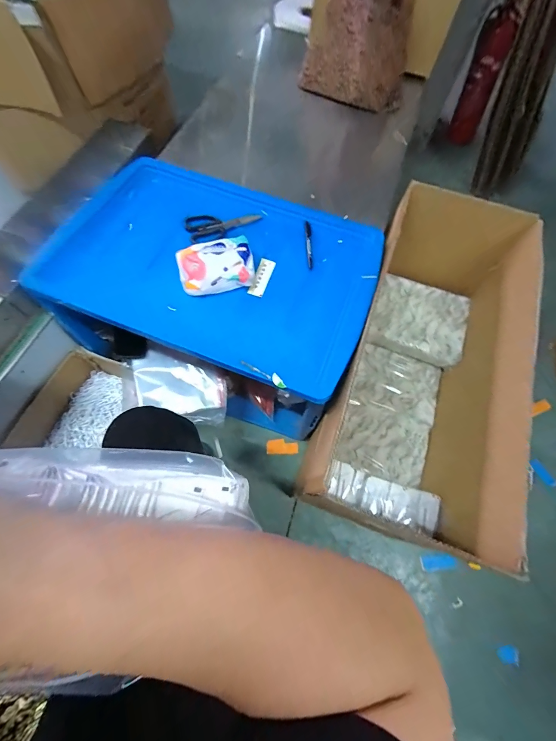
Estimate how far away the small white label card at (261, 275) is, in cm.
63.3
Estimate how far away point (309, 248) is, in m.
0.669
